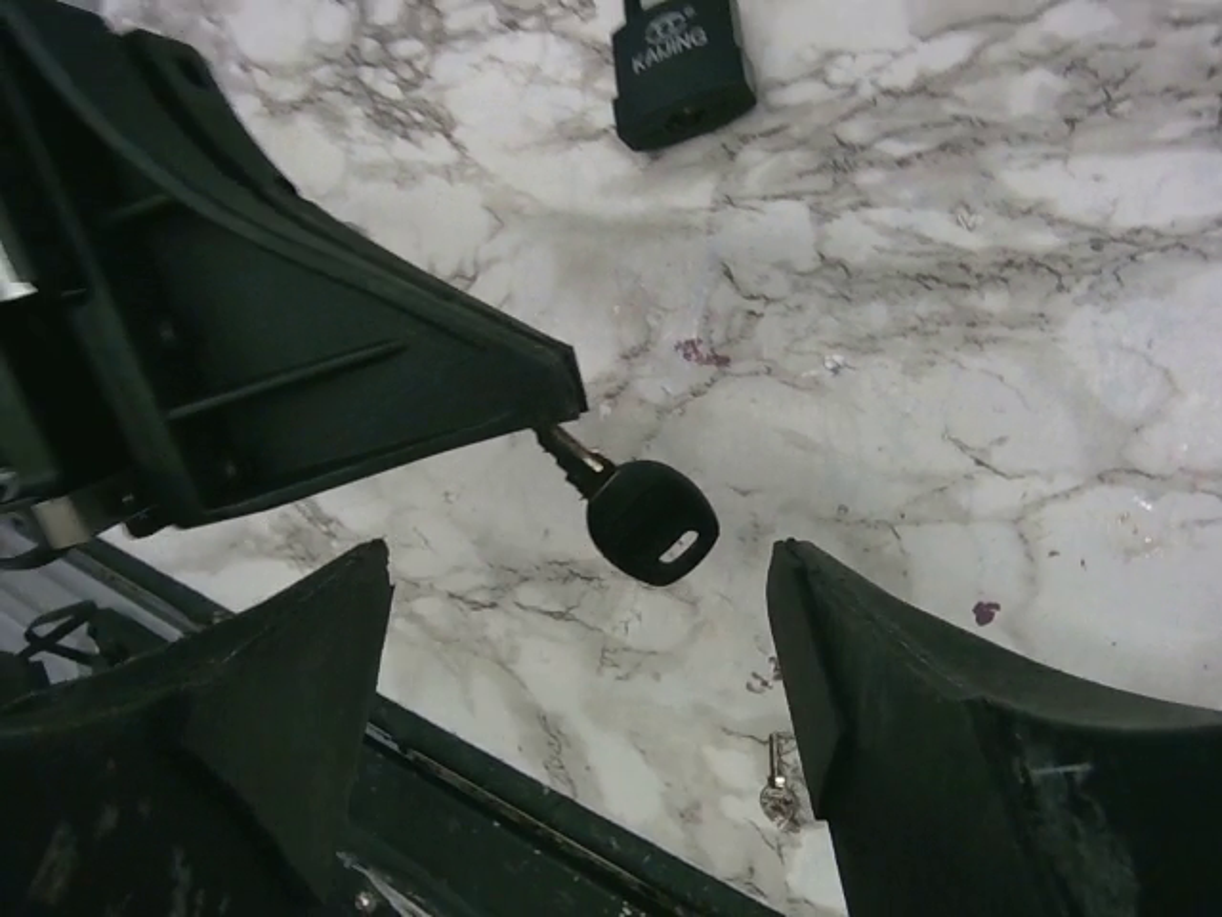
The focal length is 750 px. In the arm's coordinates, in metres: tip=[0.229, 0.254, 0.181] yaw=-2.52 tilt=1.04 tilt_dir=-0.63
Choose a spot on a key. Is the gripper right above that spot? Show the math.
Key: at (652, 518)
Where the gripper would land: (631, 558)
Error right in the picture ≈ 0.005 m
Error up in the picture ≈ 0.009 m
Picture right, in the arm's axes = (cos(yaw), sin(yaw)) = (cos(-2.52), sin(-2.52)) = (-0.813, -0.582)
Picture up, in the arm's axes = (-sin(yaw), cos(yaw)) = (0.582, -0.813)
Move = error right × picture right + error up × picture up = 0.005 × (-0.813, -0.582) + 0.009 × (0.582, -0.813) = (0.001, -0.010) m
New position = tip + move = (0.229, 0.254) + (0.001, -0.010) = (0.230, 0.244) m
Distance to move = √(0.001² + (-0.010)²) = 0.010 m
Lined up (within 0.02 m)? 0.010 < 0.02, so yes
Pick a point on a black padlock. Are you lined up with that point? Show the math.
Black padlock: at (682, 75)
Where the gripper would land: (631, 558)
Error right in the picture ≈ -0.031 m (measured parallel to the ground, though from here the point appears right of the landing spot)
Error up in the picture ≈ 0.182 m
Picture right, in the arm's axes = (cos(yaw), sin(yaw)) = (cos(-2.52), sin(-2.52)) = (-0.813, -0.582)
Picture up, in the arm's axes = (-sin(yaw), cos(yaw)) = (0.582, -0.813)
Move = error right × picture right + error up × picture up = -0.031 × (-0.813, -0.582) + 0.182 × (0.582, -0.813) = (0.131, -0.130) m
New position = tip + move = (0.229, 0.254) + (0.131, -0.130) = (0.360, 0.124) m
Distance to move = √(0.131² + (-0.130)²) = 0.185 m
Lined up (within 0.02 m)? 0.185 ≥ 0.02, so no
